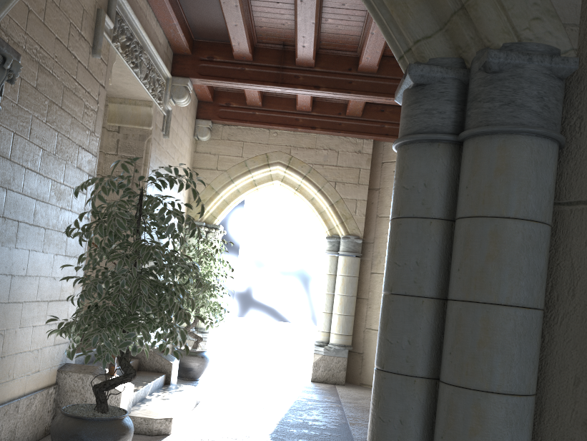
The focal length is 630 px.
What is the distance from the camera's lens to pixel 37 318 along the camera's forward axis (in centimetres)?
349

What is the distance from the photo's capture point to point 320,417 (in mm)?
5274

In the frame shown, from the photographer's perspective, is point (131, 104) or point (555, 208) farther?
point (131, 104)

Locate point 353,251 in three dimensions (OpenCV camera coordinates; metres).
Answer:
(0.71, 0.37, 7.50)

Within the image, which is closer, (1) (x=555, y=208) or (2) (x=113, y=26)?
(1) (x=555, y=208)

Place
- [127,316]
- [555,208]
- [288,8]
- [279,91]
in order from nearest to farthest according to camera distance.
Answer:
[555,208], [127,316], [288,8], [279,91]

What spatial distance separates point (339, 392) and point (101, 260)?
13.7ft

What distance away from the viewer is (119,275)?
3.09 m

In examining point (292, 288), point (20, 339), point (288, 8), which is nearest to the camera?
point (20, 339)

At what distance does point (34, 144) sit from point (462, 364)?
2.51m

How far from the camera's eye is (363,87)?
240 inches

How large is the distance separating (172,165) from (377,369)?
16.4 feet

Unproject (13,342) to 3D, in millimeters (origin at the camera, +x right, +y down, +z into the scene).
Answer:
(-1447, 628, 3209)

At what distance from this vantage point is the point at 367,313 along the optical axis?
7580 mm

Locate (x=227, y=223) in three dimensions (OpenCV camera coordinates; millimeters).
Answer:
(-983, 40, 9465)

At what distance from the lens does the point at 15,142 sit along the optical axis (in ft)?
10.1

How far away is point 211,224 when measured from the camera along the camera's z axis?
25.3ft

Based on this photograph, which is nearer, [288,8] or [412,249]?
[412,249]

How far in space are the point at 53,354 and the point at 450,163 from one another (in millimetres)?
2857

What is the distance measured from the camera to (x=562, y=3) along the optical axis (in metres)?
1.80

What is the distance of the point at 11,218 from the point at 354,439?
9.33 feet

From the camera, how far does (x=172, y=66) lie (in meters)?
6.12

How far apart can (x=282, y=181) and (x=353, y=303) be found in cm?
171
